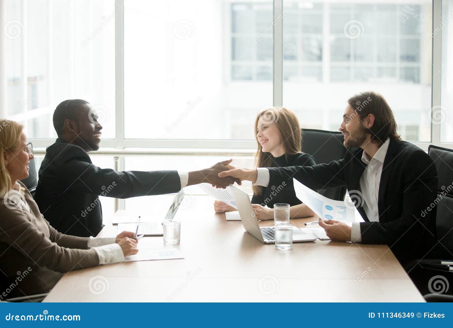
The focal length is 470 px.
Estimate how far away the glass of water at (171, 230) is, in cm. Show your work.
Opposite edges: (171, 219), (171, 245)
Physical span: about 10.4 cm
Span in pixels = 245 - 219 = 26 px
Depth = focal length * physical span / span in pixels = 470 * 10.4 / 26 = 188.0 cm
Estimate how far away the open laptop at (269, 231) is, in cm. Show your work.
Opposite edges: (230, 186), (315, 240)
Physical span: about 42.2 cm
Span in pixels = sqrt((315 - 230)^2 + (240 - 186)^2) = 101 px
Depth = focal length * physical span / span in pixels = 470 * 42.2 / 101 = 196.4 cm
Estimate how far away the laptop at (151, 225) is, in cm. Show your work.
Opposite edges: (117, 230), (184, 194)
Physical span: about 35.0 cm
Span in pixels = sqrt((184 - 117)^2 + (230 - 194)^2) = 76 px
Depth = focal length * physical span / span in pixels = 470 * 35.0 / 76 = 216.4 cm
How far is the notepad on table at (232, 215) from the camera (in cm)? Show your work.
Opposite edges: (225, 216), (240, 216)
Physical span: about 7.6 cm
Span in pixels = 240 - 225 = 15 px
Depth = focal length * physical span / span in pixels = 470 * 7.6 / 15 = 238.1 cm
